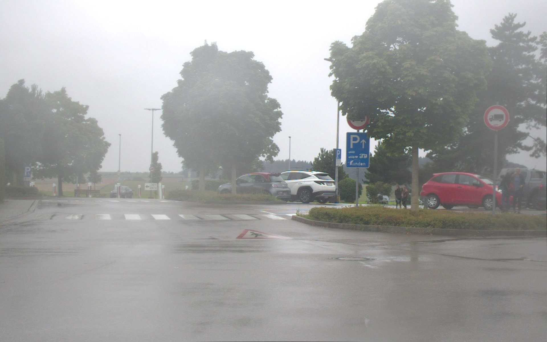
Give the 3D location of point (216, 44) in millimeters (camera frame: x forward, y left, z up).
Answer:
(54339, 3050, 6788)

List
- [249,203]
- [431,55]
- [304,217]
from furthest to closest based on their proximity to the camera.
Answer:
[249,203]
[304,217]
[431,55]

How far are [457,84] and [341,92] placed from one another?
10.1 feet

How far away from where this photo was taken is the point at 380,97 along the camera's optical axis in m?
23.6

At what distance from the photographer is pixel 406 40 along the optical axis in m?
24.3

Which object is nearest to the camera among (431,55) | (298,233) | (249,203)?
(298,233)

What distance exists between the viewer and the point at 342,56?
24438 millimetres

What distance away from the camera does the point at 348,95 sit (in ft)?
79.7

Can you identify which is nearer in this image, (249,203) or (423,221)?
(423,221)

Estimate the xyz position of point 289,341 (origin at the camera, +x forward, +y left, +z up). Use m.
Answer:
(8.27, -0.15, -1.47)

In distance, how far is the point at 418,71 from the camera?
22719 mm

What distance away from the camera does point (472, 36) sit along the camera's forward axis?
2391 centimetres

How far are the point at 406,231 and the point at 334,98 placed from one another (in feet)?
13.8

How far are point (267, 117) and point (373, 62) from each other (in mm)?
20891

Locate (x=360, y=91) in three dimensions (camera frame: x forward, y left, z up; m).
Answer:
(23.89, -2.18, 1.84)

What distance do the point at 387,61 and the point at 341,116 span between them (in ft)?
7.70

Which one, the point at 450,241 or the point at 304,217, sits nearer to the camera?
the point at 450,241

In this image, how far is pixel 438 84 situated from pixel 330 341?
15500 mm

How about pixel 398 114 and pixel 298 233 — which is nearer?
pixel 298 233

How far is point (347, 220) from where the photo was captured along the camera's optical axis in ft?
78.8

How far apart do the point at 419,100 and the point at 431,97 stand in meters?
0.60

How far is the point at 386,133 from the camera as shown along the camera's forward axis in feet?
80.0

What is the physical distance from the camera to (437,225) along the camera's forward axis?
73.9 ft
